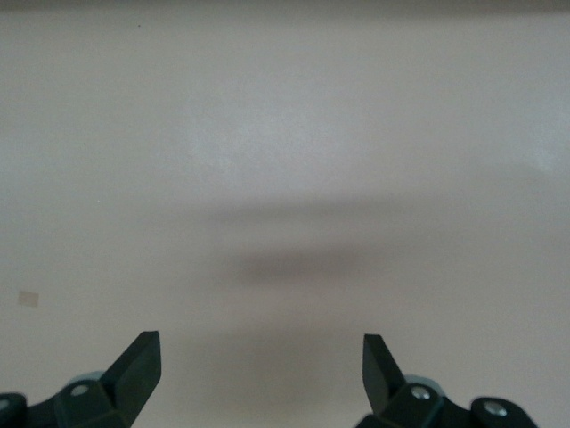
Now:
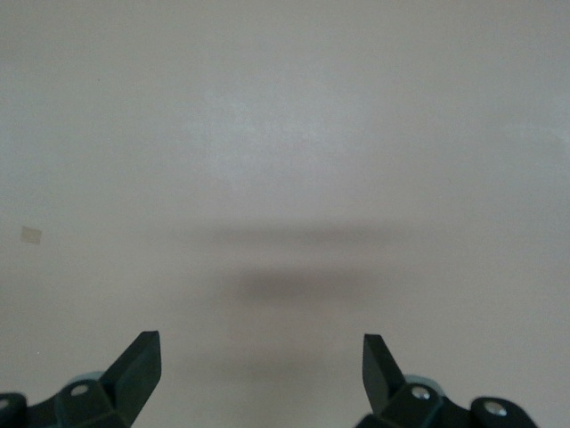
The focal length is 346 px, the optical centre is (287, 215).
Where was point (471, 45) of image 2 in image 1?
[452, 88]
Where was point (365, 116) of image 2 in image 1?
[351, 163]
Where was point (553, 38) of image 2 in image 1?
[530, 77]
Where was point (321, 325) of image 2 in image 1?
[321, 367]
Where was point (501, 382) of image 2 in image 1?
hidden
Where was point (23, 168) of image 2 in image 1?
[16, 235]
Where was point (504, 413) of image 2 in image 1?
on the gripper
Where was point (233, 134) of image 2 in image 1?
[222, 188]
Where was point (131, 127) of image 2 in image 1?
[120, 188]
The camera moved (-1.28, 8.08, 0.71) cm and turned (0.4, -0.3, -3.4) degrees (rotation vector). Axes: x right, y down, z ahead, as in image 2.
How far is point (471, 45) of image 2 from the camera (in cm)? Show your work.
Same point in image 1: (452, 88)
Lens distortion: small
Corrected for the turn = (452, 88) rotated by (-0.4, 0.3, 3.4) degrees = (461, 100)
Parallax in y = 100 - 45 = 55 px
Pixels from centre = 100 - 215 = -115 px
Depth = (focal length × move down - pixels from centre × move ahead) / parallax = (346 × 8.08 - (-115) × 0.71) / 55 = (2795.68 - (-81.65)) / 55 = 2877.33 / 55 = 52.3 cm
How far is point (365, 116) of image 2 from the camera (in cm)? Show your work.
Same point in image 1: (351, 163)
Lens distortion: small
Corrected for the turn = (351, 163) rotated by (-0.4, 0.3, 3.4) degrees = (356, 169)
Parallax in y = 169 - 116 = 53 px
Pixels from centre = 169 - 215 = -46 px
Depth = (focal length × move down - pixels from centre × move ahead) / parallax = (346 × 8.08 - (-46) × 0.71) / 53 = (2795.68 - (-32.66)) / 53 = 2828.34 / 53 = 53.4 cm
